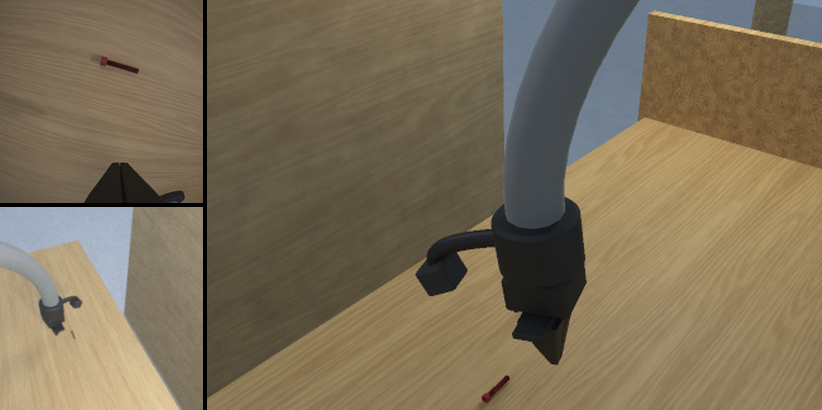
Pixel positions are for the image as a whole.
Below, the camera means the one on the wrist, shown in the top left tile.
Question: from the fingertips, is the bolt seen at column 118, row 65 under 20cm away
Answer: Yep.

